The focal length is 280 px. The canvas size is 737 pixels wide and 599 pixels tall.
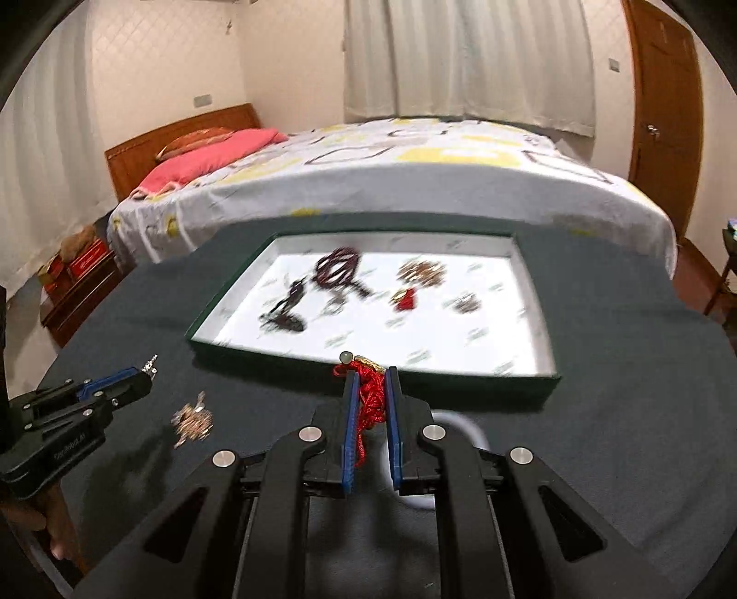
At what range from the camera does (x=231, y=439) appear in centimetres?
18.5

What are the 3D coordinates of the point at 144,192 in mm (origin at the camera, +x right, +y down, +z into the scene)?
(-1040, -532, 891)

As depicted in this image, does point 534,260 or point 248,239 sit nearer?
point 534,260

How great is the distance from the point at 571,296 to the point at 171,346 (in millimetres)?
468

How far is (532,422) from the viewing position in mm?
168

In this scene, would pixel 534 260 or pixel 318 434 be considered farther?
pixel 534 260

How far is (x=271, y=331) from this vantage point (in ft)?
0.887

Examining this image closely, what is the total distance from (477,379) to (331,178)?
502 millimetres

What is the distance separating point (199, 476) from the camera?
0.169 ft

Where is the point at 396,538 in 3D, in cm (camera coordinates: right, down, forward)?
(1.4, 13.6, 12.6)

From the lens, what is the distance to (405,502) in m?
0.143

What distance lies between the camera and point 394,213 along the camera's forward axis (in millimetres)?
499

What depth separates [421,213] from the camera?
1.585 ft

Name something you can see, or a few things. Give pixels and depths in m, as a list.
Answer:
- red tassel charm (371, 391): 0.116 m

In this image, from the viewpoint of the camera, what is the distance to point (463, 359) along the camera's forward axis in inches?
8.65

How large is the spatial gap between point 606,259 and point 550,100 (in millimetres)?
1543

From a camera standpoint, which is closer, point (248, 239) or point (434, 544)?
point (434, 544)

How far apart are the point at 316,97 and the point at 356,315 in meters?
2.036
